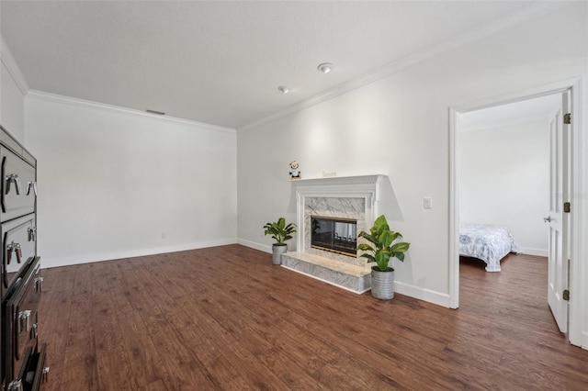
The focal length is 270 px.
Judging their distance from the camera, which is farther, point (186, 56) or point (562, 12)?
point (186, 56)

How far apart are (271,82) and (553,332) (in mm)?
4103

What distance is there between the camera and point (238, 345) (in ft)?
7.03

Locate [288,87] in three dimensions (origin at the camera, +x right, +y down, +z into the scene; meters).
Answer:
(-0.09, -1.62, 4.00)

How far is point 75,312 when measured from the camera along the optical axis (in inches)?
108

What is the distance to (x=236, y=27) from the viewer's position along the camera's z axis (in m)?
2.58

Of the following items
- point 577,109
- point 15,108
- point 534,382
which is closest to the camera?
point 534,382

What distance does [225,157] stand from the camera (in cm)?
635

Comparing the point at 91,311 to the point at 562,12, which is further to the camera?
the point at 91,311

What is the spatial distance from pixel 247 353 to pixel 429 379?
127cm

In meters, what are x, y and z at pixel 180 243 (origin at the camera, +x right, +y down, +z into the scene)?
(-2.40, 1.02, 5.64)

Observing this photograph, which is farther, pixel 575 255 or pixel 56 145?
pixel 56 145

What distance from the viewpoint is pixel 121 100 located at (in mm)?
4512

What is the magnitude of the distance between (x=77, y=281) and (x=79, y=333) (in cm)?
176

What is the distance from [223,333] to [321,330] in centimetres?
85

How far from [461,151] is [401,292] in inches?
180

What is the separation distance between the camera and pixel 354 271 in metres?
3.45

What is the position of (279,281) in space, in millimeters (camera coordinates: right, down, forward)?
(-197, 1187, 3682)

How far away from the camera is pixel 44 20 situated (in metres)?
2.47

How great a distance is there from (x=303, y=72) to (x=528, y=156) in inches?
197

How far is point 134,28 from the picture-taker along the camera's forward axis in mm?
2594

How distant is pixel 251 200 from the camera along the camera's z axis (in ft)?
19.7

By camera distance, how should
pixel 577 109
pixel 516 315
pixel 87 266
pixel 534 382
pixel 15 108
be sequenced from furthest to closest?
pixel 87 266
pixel 15 108
pixel 516 315
pixel 577 109
pixel 534 382
